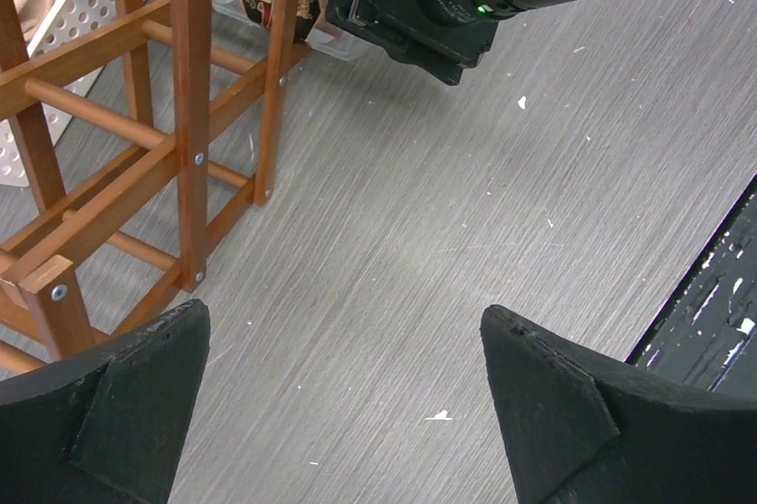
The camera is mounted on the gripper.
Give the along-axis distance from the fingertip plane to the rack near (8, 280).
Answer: 21mm
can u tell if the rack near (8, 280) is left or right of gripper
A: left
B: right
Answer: A: left
